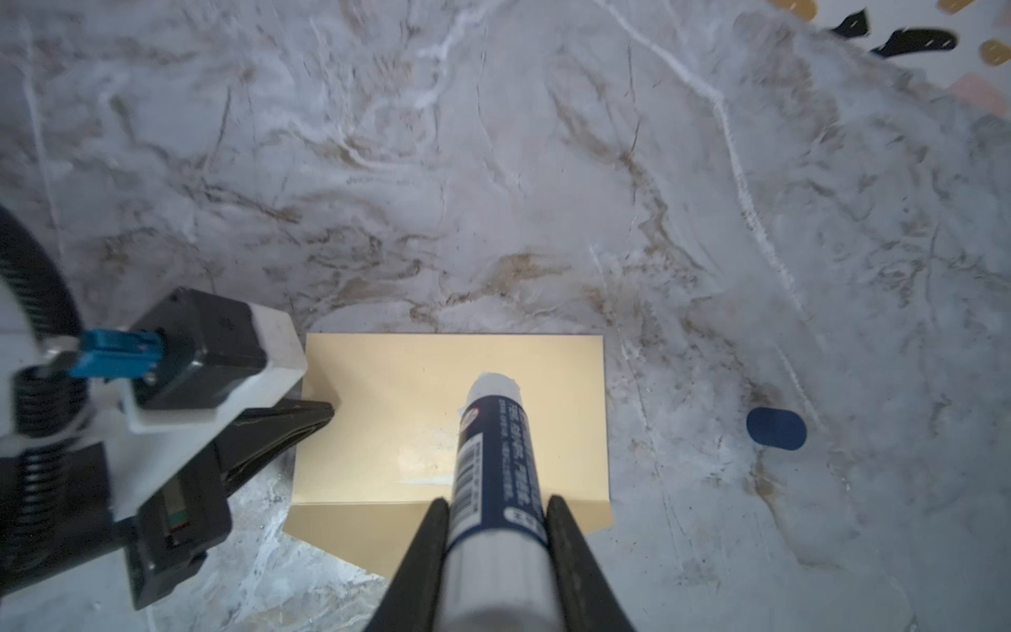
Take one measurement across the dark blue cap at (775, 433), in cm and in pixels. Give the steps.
Real span ~ 2.5 cm
Edge pixels: (773, 447), (779, 409)
Span in the image = sqrt((779 - 773)**2 + (447 - 409)**2) = 38 px
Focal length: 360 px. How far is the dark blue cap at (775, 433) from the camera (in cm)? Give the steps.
Depth = focal length * real span / span in the image = 360 * 2.5 / 38 = 23.7 cm
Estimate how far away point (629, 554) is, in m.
0.247
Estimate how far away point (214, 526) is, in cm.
15.9
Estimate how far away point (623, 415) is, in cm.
26.2
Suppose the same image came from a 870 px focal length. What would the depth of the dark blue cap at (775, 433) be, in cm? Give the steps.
Depth = focal length * real span / span in the image = 870 * 2.5 / 38 = 57.2 cm
